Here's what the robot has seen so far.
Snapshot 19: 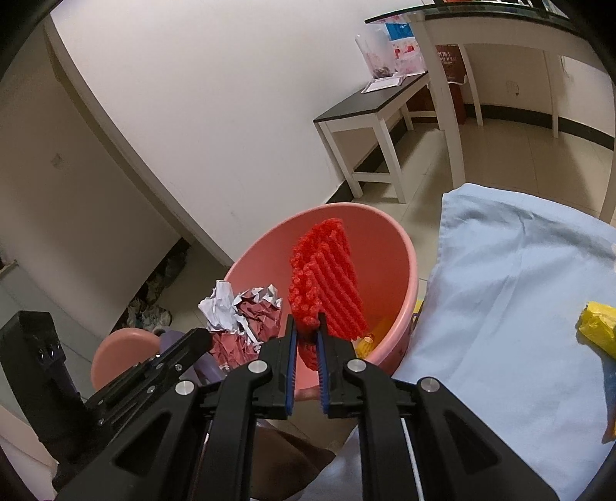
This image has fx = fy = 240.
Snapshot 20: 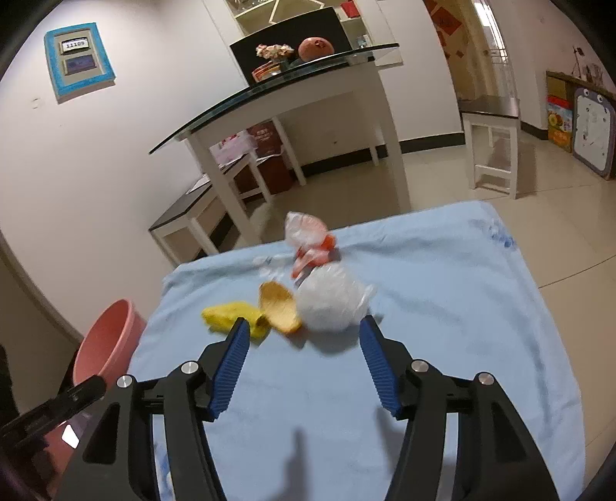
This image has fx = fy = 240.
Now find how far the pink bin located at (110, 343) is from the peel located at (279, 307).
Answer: 45.7 centimetres
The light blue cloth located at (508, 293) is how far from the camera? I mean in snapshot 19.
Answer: 14.2 centimetres
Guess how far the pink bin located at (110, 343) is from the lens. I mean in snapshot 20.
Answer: 37.3 centimetres
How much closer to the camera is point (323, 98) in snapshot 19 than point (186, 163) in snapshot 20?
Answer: 45.7 centimetres
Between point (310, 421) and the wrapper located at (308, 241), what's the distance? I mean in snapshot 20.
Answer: 18.1 centimetres
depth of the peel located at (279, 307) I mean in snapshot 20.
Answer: 24.3 centimetres
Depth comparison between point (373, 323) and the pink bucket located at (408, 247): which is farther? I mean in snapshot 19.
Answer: point (373, 323)
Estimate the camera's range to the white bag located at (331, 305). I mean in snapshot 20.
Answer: 18.2 centimetres
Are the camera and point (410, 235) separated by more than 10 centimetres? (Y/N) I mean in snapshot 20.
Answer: Y
